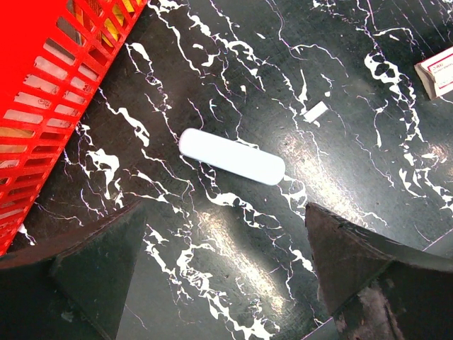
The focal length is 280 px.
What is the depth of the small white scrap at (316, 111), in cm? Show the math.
Real size ≈ 2.6 cm
Edges: (306, 120), (325, 105)
Size in pixels = √((325 − 306)² + (120 − 105)²) = 24 px
Depth = focal length × real size / size in pixels = 280 × 2.6 / 24 = 30.3 cm
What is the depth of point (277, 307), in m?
0.304
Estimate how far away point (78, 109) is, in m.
0.282
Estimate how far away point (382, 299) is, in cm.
7.6
